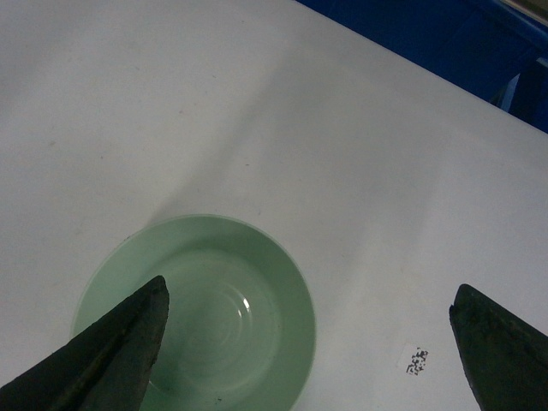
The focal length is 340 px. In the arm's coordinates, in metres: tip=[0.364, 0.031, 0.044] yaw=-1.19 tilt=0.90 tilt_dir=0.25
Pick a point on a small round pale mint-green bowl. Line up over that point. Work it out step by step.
Small round pale mint-green bowl: at (201, 312)
Going straight down, the gripper lands at: (265, 316)
Offset right in the picture ~ -0.040 m
Offset up in the picture ~ 0.001 m
Picture right, in the arm's axes = (cos(yaw), sin(yaw)) = (cos(-1.19), sin(-1.19)) = (0.372, -0.928)
Picture up, in the arm's axes = (-sin(yaw), cos(yaw)) = (0.928, 0.372)
Move = offset right * picture right + offset up * picture up = -0.040 * (0.372, -0.928) + 0.001 * (0.928, 0.372) = (-0.014, 0.037) m
New position = tip + move = (0.364, 0.031) + (-0.014, 0.037) = (0.350, 0.068) m
Distance to move = sqrt((-0.014)**2 + 0.037**2) = 0.040 m
Already lined up (within 0.02 m)? 0.040 >= 0.02, so no
